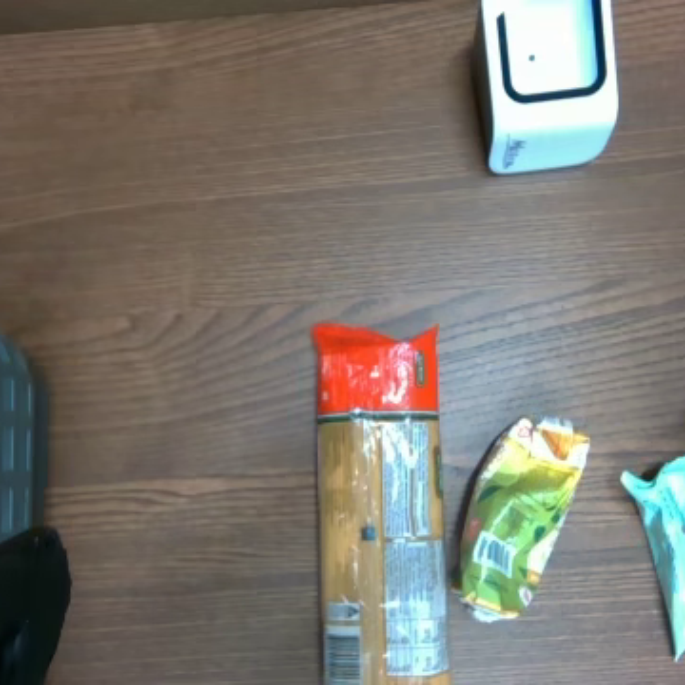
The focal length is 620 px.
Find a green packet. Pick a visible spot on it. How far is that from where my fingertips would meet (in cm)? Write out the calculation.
Where the fingertips would meet: at (374, 563), depth ≈ 9.5 cm
Green packet: at (533, 465), depth ≈ 40.7 cm
Forward = object depth - fingertip depth = 40.7 - 9.5 = 31.2 cm
Right of the fingertips ≈ 10.1 cm
Down from the fingertips ≈ 4.6 cm
Total distance = sqrt(forward^2 + right^2 + down^2) = sqrt(31.2^2 + 10.1^2 + 4.6^2) = 33.1 cm
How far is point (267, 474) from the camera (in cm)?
44.4
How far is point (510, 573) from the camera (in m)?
0.386
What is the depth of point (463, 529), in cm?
40.0
